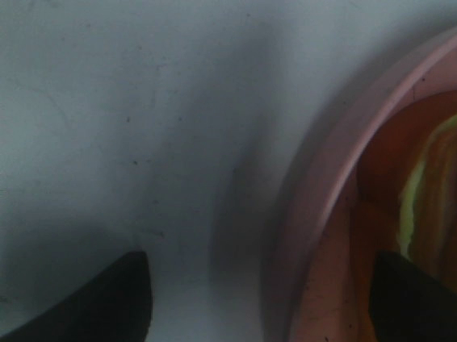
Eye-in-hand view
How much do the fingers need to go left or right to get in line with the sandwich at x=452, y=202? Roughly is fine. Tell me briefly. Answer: My estimate is 6 cm to the right.
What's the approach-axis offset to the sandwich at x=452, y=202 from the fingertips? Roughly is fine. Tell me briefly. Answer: About 1 cm along the axis.
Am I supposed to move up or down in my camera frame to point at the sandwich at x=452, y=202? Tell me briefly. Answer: I'd say up.
